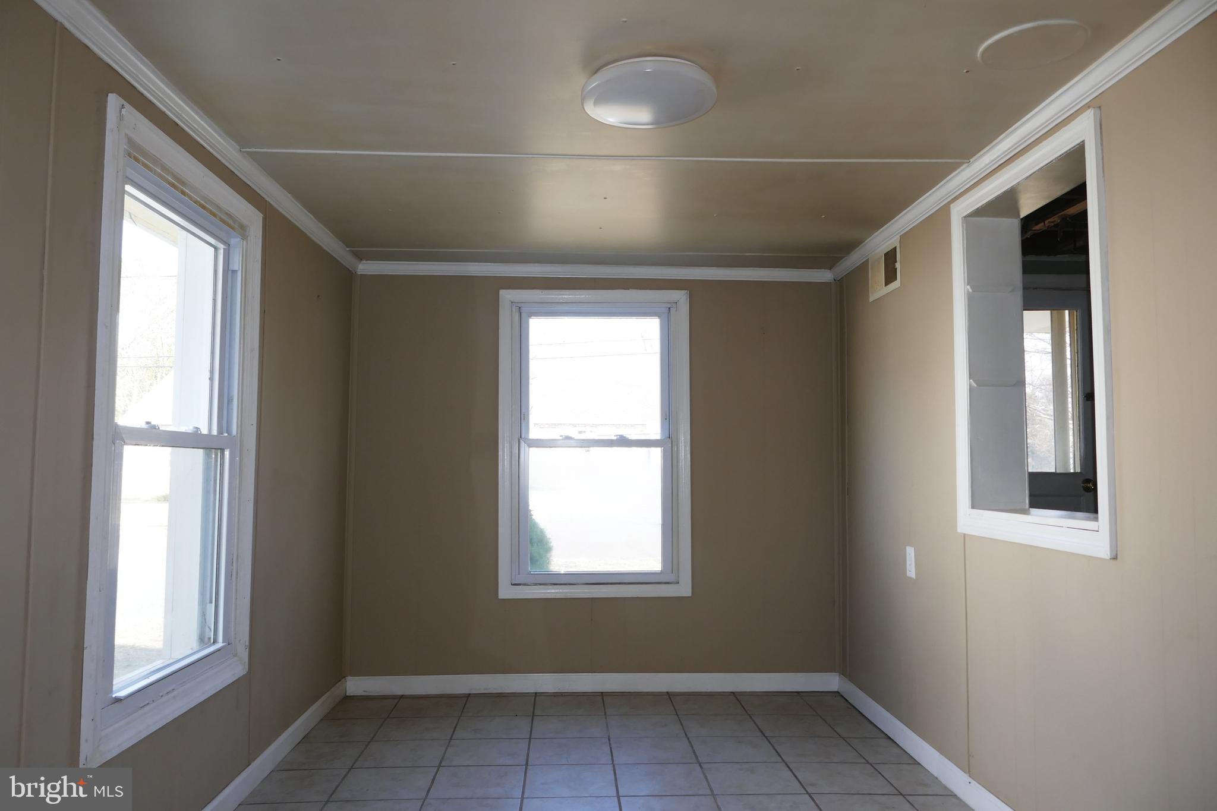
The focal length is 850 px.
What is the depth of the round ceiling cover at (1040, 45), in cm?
198.0
